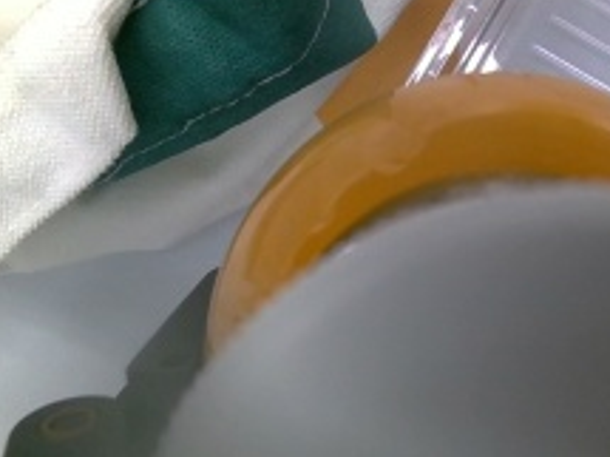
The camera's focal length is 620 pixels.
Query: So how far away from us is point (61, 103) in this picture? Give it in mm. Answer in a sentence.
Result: In camera coordinates, point (61, 103) has a depth of 109mm.
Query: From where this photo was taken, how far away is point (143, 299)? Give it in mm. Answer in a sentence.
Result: From the lens, point (143, 299) is about 214mm away.
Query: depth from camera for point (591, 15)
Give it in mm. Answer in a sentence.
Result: The distance from the camera to point (591, 15) is 180mm.
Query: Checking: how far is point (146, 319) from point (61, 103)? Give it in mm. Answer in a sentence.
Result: A string stretched from point (146, 319) to point (61, 103) would measure 117mm.
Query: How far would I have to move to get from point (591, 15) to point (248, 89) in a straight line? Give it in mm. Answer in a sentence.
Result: Measured in 3D, the distance from point (591, 15) to point (248, 89) is 122mm.
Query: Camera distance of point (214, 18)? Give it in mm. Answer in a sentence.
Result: The range from the camera to point (214, 18) is 105mm.
